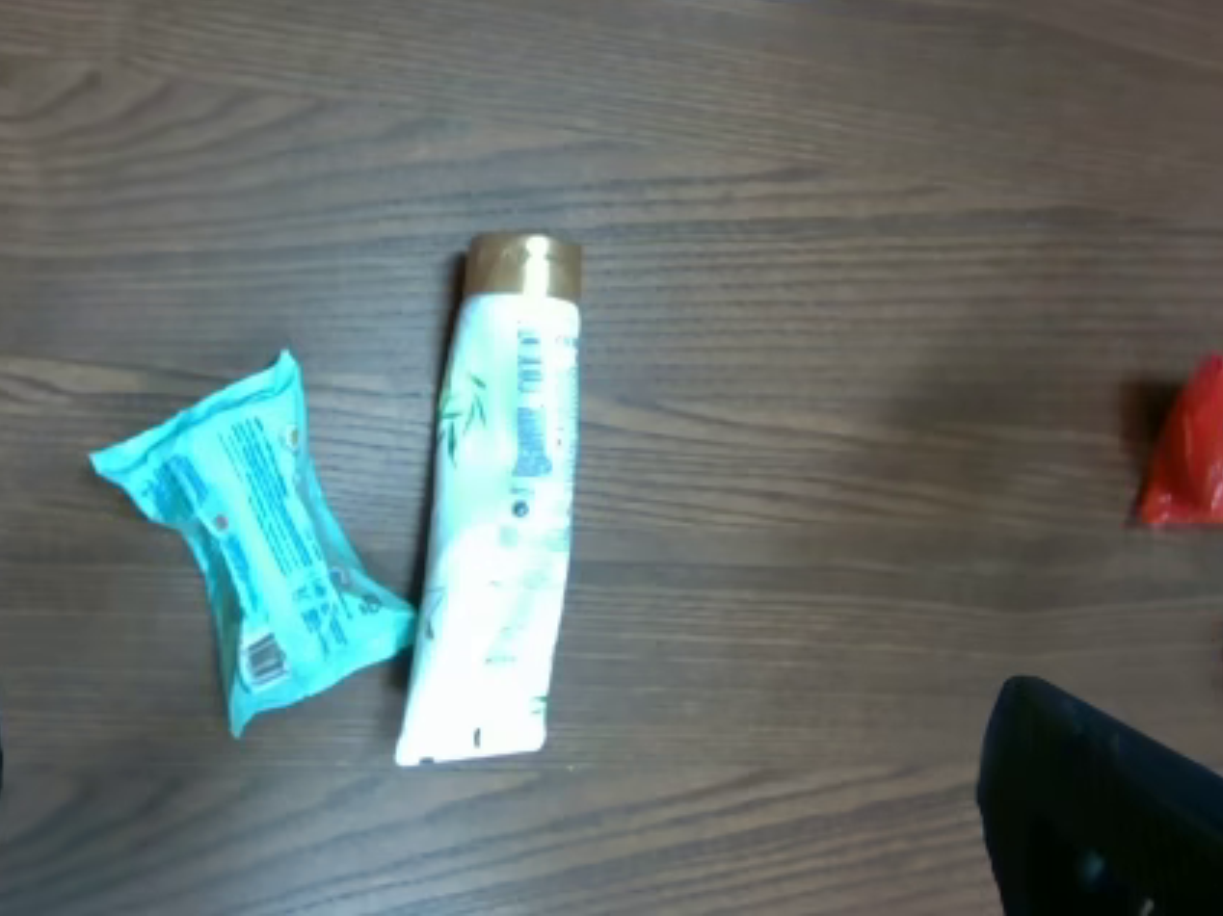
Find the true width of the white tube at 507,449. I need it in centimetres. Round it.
about 5 centimetres
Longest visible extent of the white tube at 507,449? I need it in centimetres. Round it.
about 21 centimetres
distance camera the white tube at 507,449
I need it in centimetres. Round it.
about 37 centimetres
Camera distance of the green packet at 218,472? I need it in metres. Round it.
about 0.35 metres
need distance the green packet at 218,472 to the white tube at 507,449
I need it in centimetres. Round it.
about 11 centimetres
